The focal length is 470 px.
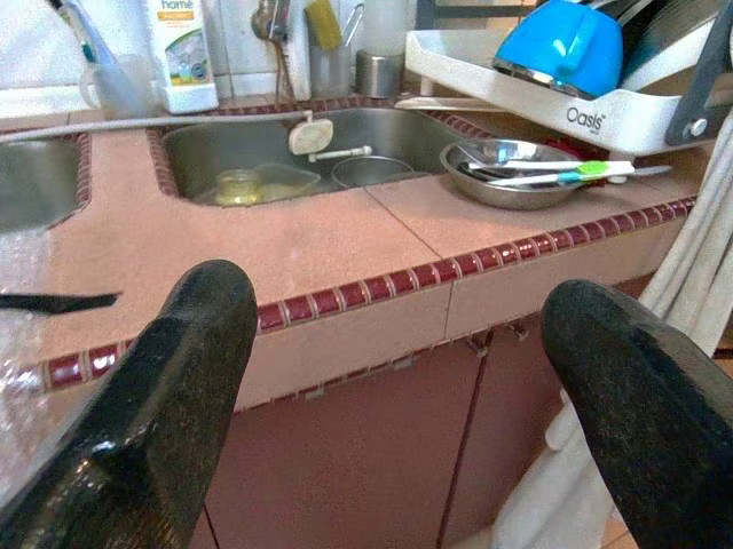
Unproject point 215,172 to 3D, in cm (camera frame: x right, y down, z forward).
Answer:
(-23.0, -15.3, 68.6)

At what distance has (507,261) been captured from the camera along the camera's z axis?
36.6 cm

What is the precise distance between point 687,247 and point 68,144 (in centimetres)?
71.9

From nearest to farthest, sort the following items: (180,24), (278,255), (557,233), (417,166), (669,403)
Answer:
(669,403) → (278,255) → (557,233) → (180,24) → (417,166)

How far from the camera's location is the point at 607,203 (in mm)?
443

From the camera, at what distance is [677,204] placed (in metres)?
0.447

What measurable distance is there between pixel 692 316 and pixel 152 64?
73.4 centimetres

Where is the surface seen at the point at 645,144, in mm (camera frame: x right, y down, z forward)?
(258, -122, 430)

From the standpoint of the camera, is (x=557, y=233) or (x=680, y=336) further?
(x=557, y=233)

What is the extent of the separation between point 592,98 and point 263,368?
41.5 cm

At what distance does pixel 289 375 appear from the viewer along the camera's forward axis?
31.9 cm

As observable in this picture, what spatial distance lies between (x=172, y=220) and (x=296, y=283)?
152mm

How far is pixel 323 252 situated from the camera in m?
0.356

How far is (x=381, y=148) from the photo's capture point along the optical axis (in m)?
0.774

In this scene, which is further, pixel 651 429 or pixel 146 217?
pixel 146 217

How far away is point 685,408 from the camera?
6.2 centimetres

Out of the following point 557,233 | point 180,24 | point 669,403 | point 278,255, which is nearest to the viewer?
point 669,403

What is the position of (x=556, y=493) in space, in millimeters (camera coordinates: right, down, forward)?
(262, 309, 646)

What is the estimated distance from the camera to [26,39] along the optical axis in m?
0.604

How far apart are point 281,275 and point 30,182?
48.6cm

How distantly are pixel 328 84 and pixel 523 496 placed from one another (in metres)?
0.713

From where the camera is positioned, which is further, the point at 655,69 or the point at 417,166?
the point at 417,166

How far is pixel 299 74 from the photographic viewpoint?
2.313 ft
